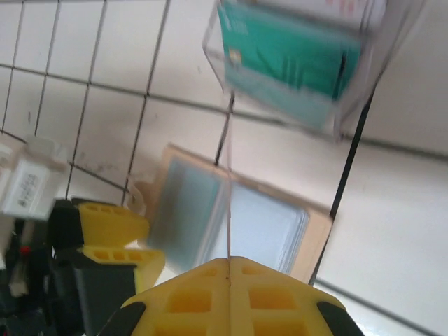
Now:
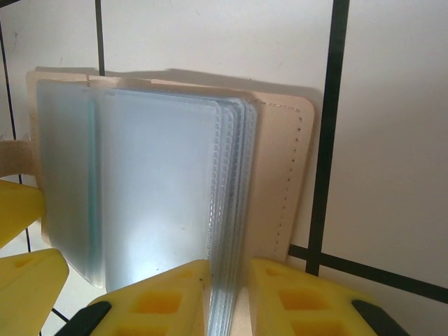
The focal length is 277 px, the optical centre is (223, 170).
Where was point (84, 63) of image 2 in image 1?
[205, 152]
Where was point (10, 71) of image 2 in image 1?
[142, 133]
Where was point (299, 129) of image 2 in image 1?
[324, 229]
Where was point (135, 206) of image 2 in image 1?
[229, 242]
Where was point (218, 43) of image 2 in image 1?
[294, 179]
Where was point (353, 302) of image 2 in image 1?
on the gripper
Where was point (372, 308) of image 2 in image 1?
on the gripper
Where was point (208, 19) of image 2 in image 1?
[291, 166]
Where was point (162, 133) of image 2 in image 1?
[258, 212]
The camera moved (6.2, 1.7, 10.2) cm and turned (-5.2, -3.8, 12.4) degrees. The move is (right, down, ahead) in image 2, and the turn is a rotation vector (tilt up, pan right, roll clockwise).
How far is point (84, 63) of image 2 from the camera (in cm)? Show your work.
In image 1: (205, 152)
Lens distortion: small
With the camera's turn undone = (205, 152) rotated by (5.2, 3.8, -12.4) degrees = (217, 129)
Disparity in x = 217 - 84 = 133 px
Pixels from centre = 217 - 223 = -6 px
Depth = (focal length * move right - pixels from centre * move ahead) / disparity = (277 * 6.2 - (-6) * 10.2) / 133 = (1717.4 - (-61.2)) / 133 = 1778.6 / 133 = 13.4 cm
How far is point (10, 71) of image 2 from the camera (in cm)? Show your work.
In image 1: (142, 133)
Lens distortion: small
With the camera's turn undone = (142, 133) rotated by (5.2, 3.8, -12.4) degrees = (152, 124)
Disparity in x = 152 - 10 = 142 px
Pixels from centre = 152 - 223 = -71 px
Depth = (focal length * move right - pixels from centre * move ahead) / disparity = (277 * 6.2 - (-71) * 10.2) / 142 = (1717.4 - (-724.2)) / 142 = 2441.6 / 142 = 17.2 cm
